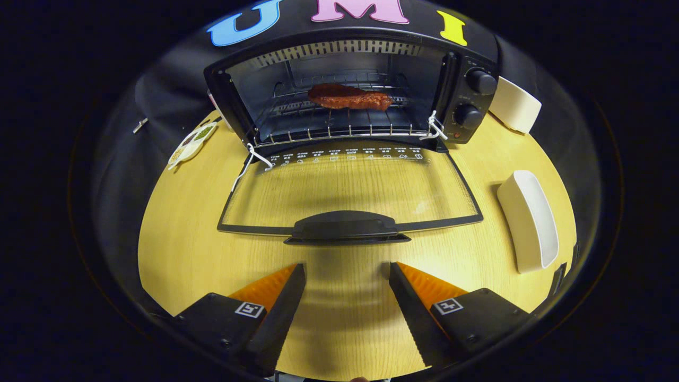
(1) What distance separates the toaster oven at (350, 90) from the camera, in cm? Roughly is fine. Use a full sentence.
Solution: The camera depth at the toaster oven at (350, 90) is 17 cm.
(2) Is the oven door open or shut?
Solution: Wide open
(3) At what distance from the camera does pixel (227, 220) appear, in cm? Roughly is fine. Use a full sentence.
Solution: The camera sees pixel (227, 220) at a depth of 19 cm.
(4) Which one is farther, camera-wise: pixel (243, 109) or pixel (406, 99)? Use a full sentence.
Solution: Given pixel (243, 109) and pixel (406, 99), the farther one from the lens is pixel (406, 99).
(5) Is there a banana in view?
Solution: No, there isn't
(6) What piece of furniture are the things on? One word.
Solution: Table
